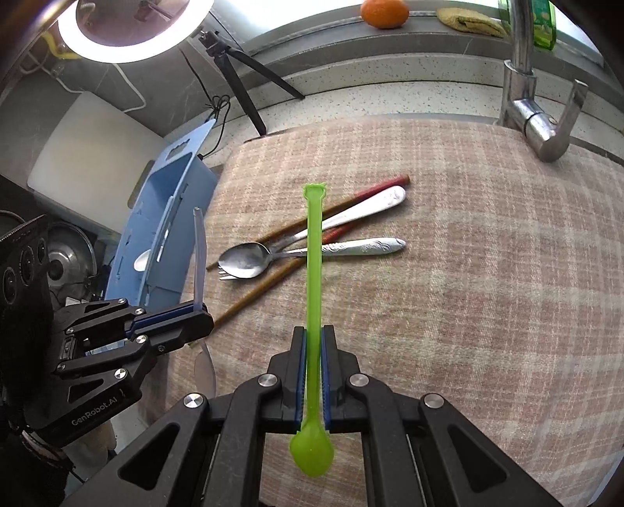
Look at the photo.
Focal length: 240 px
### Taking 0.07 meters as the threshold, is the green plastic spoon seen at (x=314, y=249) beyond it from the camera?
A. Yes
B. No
A. Yes

